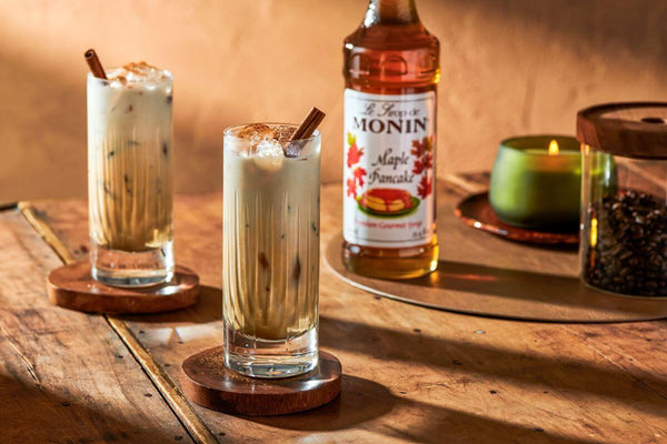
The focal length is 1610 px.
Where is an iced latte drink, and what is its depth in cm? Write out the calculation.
Location: (271, 251)
Opposite edges: (269, 124), (271, 375)
Apparent size = sqrt((271 - 269)^2 + (375 - 124)^2) = 251 px
Actual size: about 16.0 cm
Depth = focal length * actual size / apparent size = 1610 * 16.0 / 251 = 102.6 cm
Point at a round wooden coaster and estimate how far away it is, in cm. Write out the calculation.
Location: (257, 391)
Opposite edges: (181, 383), (339, 390)
Apparent size = sqrt((339 - 181)^2 + (390 - 383)^2) = 158 px
Actual size: about 9.9 cm
Depth = focal length * actual size / apparent size = 1610 * 9.9 / 158 = 100.9 cm
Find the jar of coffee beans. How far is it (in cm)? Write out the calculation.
Location: (624, 198)
Opposite edges: (621, 104), (626, 293)
Apparent size = sqrt((626 - 621)^2 + (293 - 104)^2) = 189 px
Actual size: about 14.3 cm
Depth = focal length * actual size / apparent size = 1610 * 14.3 / 189 = 121.8 cm
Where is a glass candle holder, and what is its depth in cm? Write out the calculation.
Location: (537, 182)
Opposite edges: (533, 135), (543, 230)
Apparent size = sqrt((543 - 533)^2 + (230 - 135)^2) = 96 px
Actual size: about 8.0 cm
Depth = focal length * actual size / apparent size = 1610 * 8.0 / 96 = 134.2 cm
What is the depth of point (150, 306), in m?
1.178
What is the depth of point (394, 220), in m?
1.236
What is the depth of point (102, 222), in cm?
119.8
